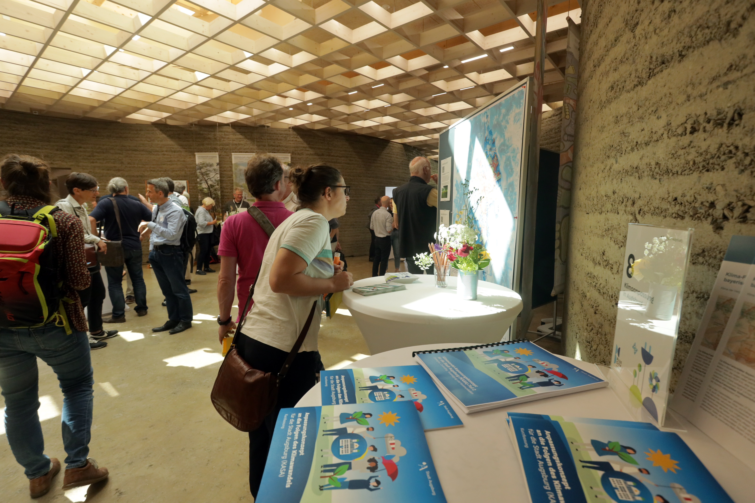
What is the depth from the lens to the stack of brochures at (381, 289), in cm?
196.1
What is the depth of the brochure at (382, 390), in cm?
77.1
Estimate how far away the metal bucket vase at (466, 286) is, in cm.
180.1
